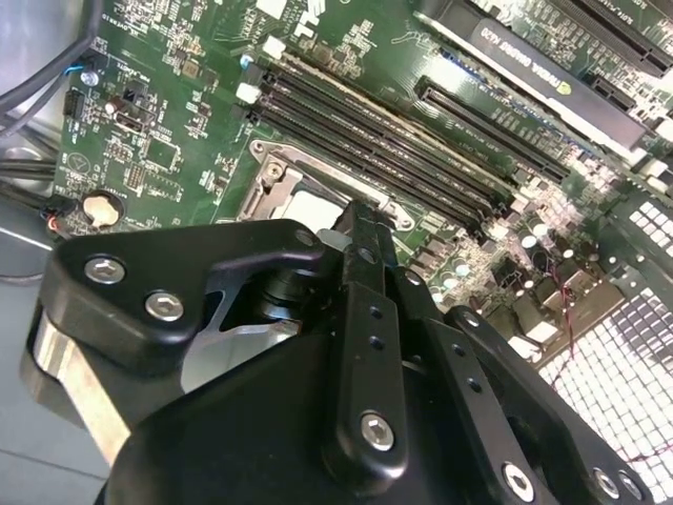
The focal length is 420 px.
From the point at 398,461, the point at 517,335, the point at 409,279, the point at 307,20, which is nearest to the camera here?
the point at 398,461

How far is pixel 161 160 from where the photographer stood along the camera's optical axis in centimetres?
22.8

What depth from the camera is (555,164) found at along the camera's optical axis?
211 mm

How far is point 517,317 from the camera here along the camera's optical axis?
0.268 meters

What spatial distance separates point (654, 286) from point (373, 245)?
0.177 metres

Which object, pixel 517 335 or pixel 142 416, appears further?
pixel 517 335

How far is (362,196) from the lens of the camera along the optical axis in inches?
9.21

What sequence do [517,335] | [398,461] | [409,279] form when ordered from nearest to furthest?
[398,461], [409,279], [517,335]

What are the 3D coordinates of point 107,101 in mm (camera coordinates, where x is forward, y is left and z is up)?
(200, 110, 72)

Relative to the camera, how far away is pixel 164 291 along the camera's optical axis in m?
0.073

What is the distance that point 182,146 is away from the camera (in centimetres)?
22.3

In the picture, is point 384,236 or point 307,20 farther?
point 307,20

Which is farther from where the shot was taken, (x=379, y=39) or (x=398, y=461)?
(x=379, y=39)

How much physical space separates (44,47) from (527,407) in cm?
26.4

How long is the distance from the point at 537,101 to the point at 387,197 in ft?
0.352

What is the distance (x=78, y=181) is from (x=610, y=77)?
284 millimetres

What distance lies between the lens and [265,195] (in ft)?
0.757

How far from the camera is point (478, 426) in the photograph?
0.071 meters

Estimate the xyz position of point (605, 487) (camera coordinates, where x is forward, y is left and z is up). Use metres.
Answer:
(0.075, -0.049, -0.043)

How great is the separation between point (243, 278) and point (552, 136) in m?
0.189

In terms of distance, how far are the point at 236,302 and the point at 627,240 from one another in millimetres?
213

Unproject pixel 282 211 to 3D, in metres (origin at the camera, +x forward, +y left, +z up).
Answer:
(0.235, 0.029, 0.022)

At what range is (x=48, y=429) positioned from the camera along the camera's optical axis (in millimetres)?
186
